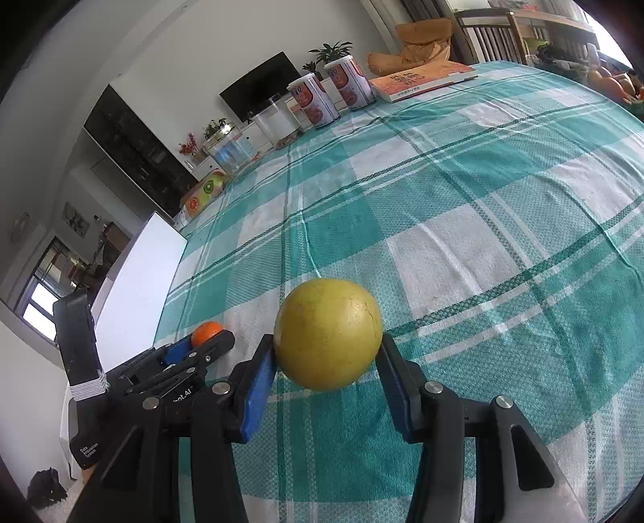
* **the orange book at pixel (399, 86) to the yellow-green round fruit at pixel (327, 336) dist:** 49 centimetres.
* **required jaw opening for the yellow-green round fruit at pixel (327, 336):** 5 centimetres.
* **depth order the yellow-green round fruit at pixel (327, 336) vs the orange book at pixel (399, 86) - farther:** The orange book.
